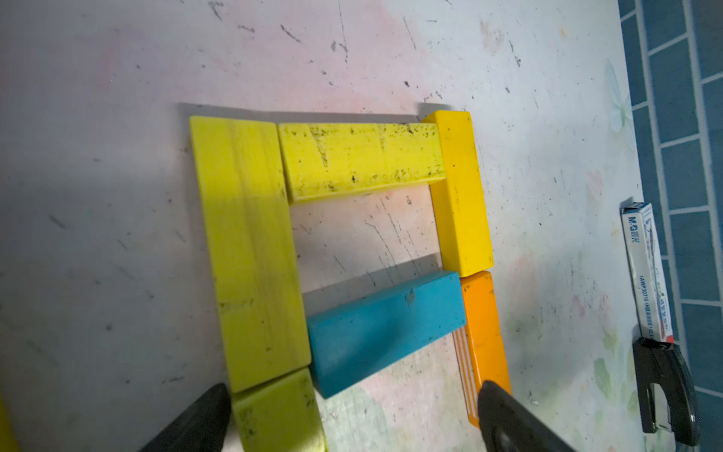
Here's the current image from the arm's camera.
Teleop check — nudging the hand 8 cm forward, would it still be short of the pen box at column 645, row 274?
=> yes
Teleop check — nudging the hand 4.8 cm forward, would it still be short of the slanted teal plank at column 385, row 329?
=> no
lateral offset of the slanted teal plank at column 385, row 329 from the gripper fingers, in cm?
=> 1.4 to the right
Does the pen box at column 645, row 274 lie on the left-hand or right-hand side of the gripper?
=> right
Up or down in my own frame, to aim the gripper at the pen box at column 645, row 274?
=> down
